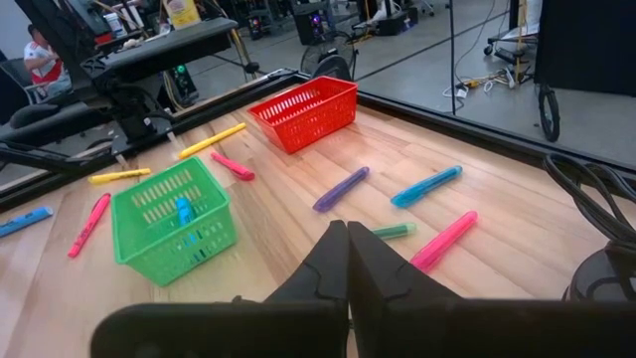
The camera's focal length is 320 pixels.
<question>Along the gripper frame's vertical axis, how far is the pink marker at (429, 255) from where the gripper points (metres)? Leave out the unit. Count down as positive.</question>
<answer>0.093</answer>
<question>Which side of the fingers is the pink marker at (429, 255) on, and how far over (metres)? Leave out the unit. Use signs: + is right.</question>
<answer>0.083</answer>
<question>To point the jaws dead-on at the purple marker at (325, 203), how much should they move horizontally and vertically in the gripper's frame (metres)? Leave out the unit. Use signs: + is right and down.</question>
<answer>0.001, 0.092</answer>
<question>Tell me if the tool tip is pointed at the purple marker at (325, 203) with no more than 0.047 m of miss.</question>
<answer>Nope.</answer>
